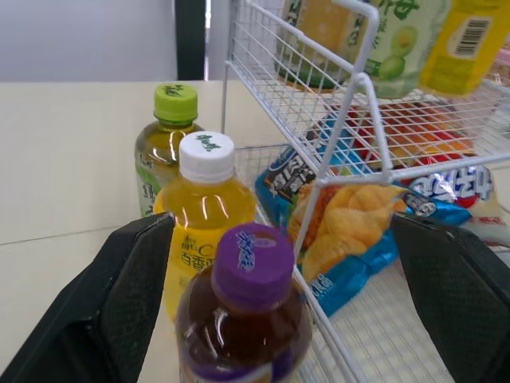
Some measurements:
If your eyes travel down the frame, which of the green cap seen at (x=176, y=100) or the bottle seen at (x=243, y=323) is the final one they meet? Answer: The bottle
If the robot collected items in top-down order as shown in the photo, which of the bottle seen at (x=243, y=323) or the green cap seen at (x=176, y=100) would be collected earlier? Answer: The green cap
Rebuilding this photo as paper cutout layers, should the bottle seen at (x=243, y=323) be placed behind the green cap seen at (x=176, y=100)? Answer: No
